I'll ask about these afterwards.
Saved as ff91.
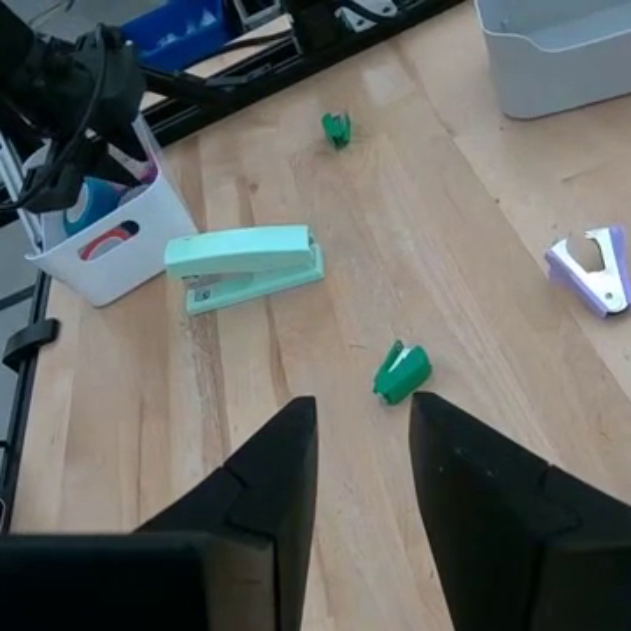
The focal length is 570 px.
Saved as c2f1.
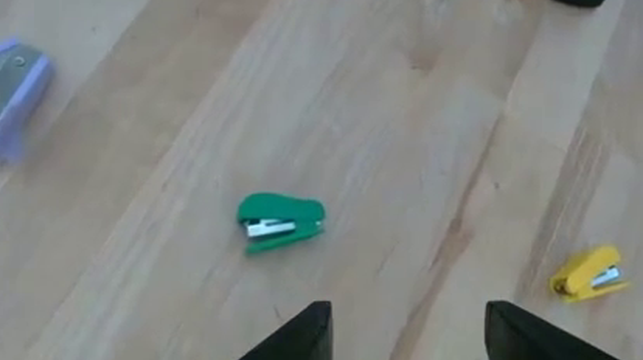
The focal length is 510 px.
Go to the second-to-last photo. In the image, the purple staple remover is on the right.
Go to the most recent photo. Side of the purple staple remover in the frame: left.
